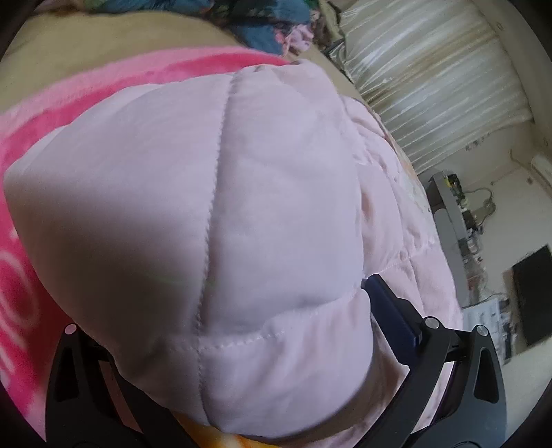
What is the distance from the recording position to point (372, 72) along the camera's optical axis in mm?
1753

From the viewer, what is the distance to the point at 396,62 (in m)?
1.532

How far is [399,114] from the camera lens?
6.336 feet

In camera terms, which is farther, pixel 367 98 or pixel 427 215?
pixel 367 98

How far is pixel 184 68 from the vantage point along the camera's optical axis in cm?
20.0

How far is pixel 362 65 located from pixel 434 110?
990mm

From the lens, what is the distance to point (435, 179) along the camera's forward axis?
217.1cm

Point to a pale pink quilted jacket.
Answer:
(221, 207)

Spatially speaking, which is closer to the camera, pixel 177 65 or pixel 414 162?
pixel 177 65

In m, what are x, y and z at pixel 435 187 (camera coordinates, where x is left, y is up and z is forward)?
(-2.079, 0.412, 2.167)

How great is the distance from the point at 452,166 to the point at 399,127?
37.05 inches

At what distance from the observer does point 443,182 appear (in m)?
2.030

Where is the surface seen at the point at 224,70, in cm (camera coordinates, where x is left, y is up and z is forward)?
(7.5, 21.7, 24.7)

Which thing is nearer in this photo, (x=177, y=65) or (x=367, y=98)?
(x=177, y=65)

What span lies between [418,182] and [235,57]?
1.441 meters

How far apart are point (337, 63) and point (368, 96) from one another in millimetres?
505

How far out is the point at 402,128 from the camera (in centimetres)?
202.8

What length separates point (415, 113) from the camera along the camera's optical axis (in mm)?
1840
